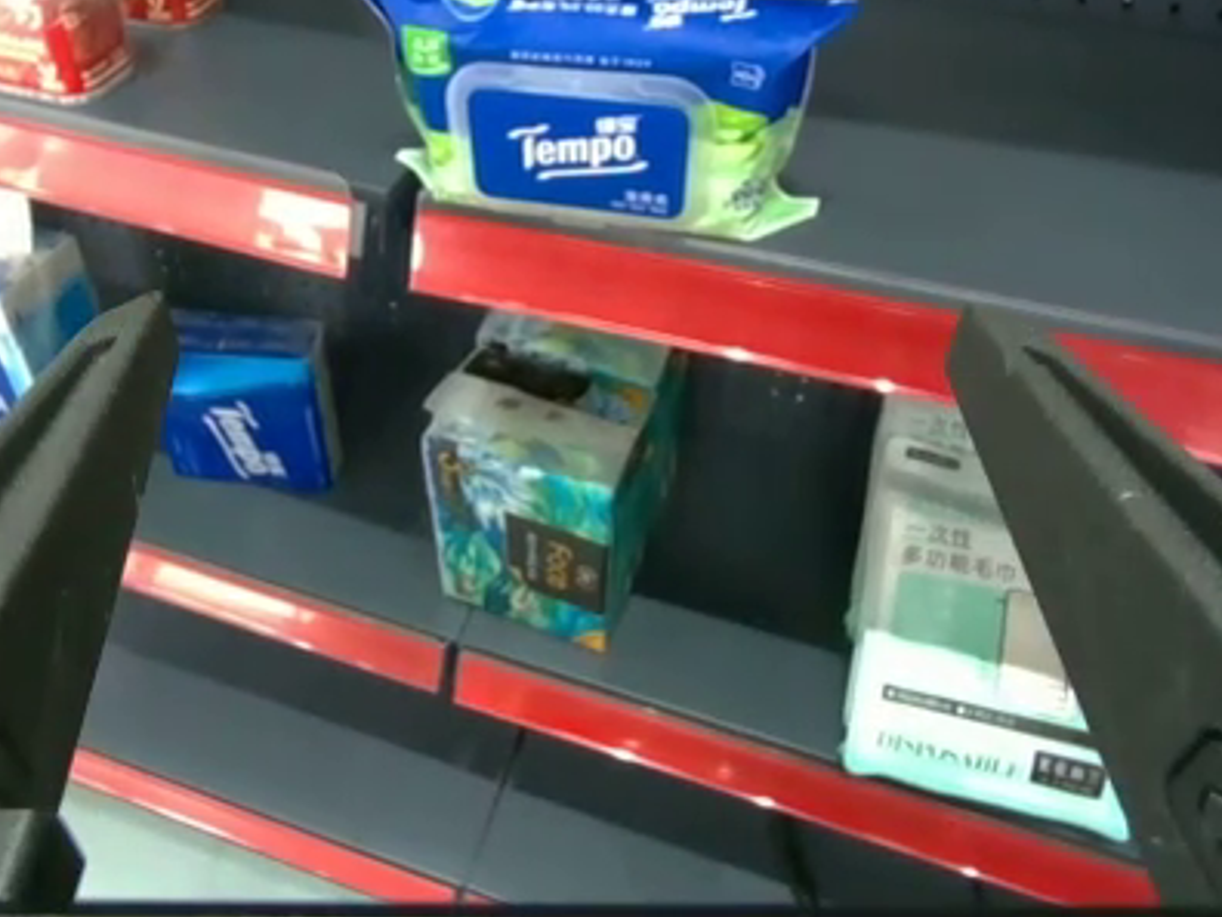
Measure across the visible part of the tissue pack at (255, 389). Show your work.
Real span ≈ 13.0 cm
Endpoints: (248, 479), (261, 319)
Span in pixels = √((261 − 248)² + (479 − 319)²) = 161 px
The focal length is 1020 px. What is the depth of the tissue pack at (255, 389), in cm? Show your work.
Distance from the camera = focal length × real span ÷ span in pixels = 1020 × 13.0 ÷ 161 = 82.4 cm
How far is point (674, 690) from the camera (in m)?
0.714
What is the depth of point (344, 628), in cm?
74.8
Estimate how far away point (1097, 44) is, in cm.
58.0
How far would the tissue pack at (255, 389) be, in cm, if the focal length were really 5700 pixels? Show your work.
Distance from the camera = focal length × real span ÷ span in pixels = 5700 × 13.0 ÷ 161 = 460.2 cm
